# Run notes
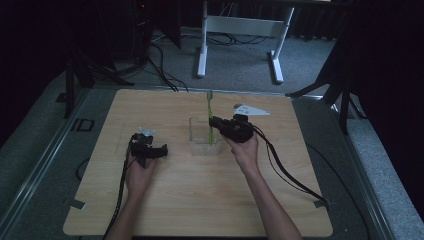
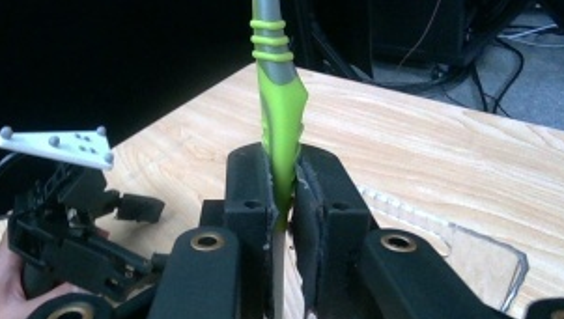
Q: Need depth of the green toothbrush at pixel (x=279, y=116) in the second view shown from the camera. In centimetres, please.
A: 9.3
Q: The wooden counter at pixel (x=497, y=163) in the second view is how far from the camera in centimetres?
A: 36.0
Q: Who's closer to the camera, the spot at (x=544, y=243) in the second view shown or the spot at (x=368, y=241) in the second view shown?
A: spot at (x=368, y=241) in the second view shown
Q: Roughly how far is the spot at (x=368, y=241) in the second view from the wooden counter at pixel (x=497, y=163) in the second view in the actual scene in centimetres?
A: 33.1
